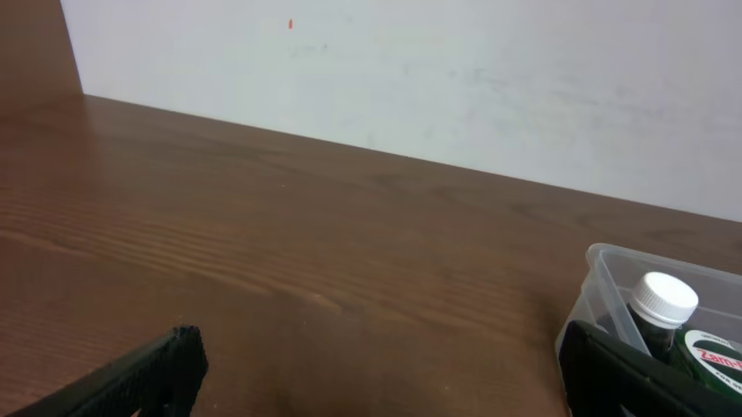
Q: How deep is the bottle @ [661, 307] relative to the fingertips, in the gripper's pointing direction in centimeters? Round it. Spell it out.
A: ten centimetres
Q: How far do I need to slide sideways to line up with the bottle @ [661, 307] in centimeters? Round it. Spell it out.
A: seventeen centimetres to the right
